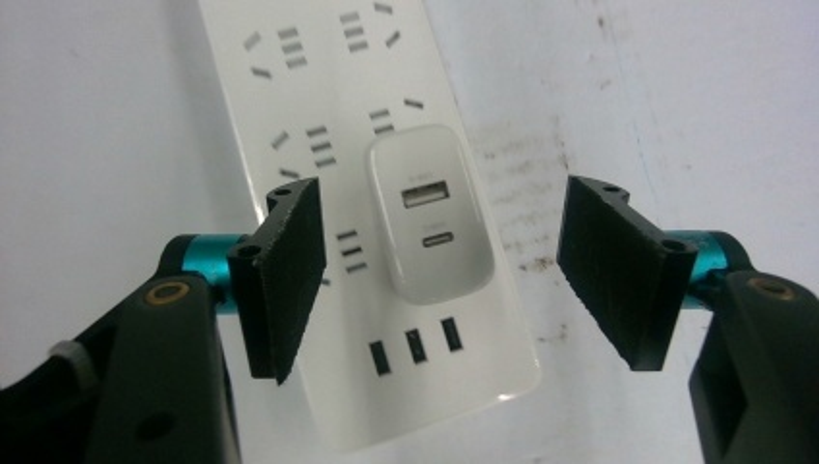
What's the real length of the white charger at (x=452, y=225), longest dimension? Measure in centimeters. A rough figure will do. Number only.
7
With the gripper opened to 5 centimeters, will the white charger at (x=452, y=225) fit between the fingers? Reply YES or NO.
YES
